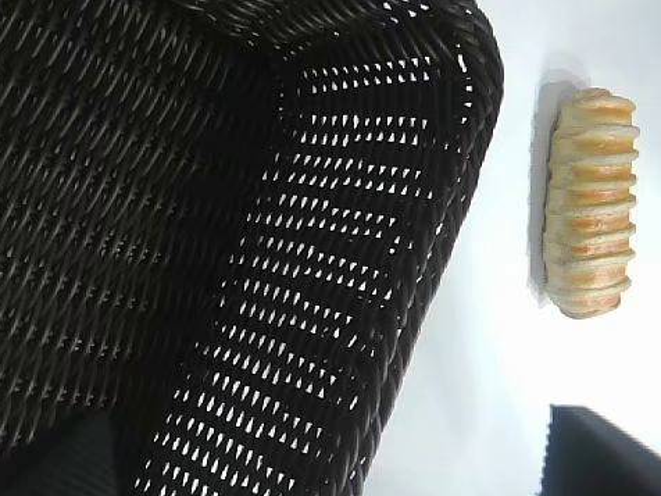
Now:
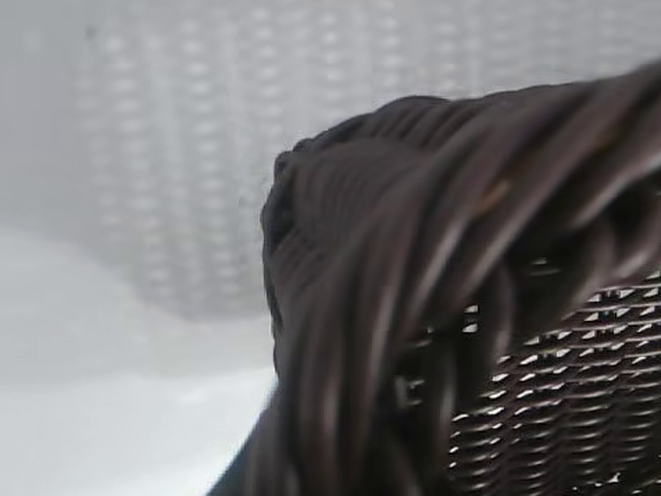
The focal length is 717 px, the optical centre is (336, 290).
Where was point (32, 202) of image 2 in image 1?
out of view
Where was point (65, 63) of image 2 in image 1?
out of view
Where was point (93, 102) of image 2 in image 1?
out of view
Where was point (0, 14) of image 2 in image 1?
out of view
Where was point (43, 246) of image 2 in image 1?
out of view
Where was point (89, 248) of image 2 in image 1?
out of view
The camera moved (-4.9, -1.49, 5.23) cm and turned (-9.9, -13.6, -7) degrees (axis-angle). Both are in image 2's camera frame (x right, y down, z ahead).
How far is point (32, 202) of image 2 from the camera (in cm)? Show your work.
In image 1: out of view, so can't triangulate
Depth: about 19.2 cm
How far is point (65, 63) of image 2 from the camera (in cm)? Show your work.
In image 1: out of view, so can't triangulate
Depth: about 18.0 cm
